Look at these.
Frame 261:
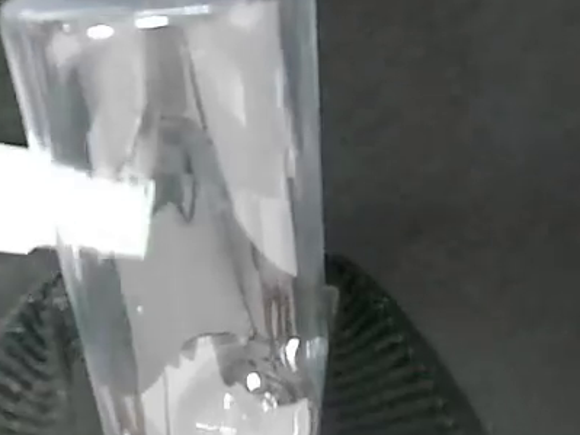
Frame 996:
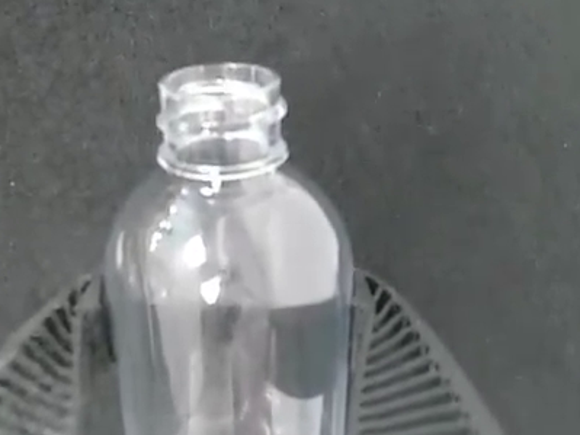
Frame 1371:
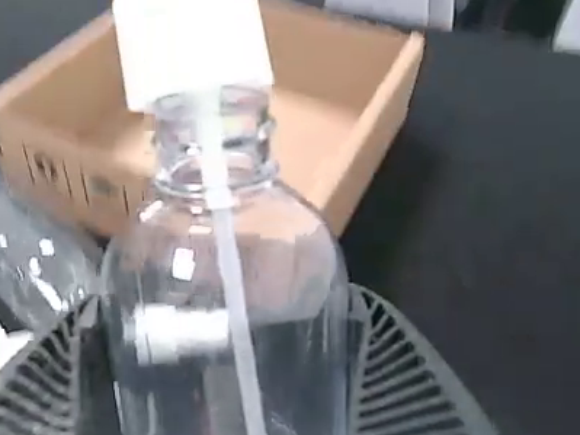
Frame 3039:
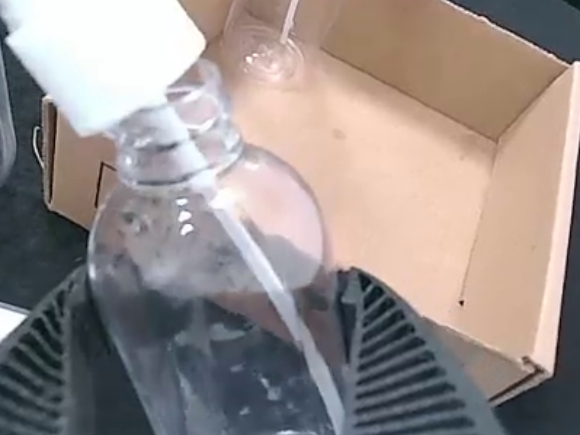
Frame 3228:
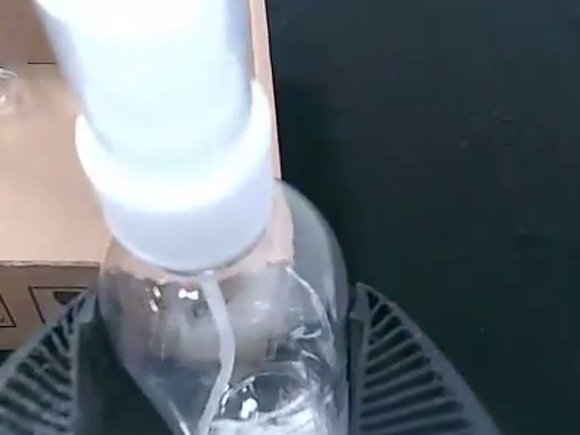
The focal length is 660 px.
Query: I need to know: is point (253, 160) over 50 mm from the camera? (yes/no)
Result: yes
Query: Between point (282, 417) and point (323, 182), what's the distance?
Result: 146 mm
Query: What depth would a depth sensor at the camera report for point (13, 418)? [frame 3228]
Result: 88 mm
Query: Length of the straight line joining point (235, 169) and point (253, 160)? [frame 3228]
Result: 3 mm
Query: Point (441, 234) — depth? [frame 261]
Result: 154 mm
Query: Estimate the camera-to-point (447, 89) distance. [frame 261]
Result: 137 mm
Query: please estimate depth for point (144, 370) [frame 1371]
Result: 108 mm
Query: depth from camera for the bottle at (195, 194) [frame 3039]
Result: 98 mm
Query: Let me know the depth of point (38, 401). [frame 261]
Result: 94 mm
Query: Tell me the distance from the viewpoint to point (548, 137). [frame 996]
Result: 218 mm
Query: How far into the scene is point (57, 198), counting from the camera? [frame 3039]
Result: 211 mm
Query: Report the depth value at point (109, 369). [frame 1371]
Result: 117 mm
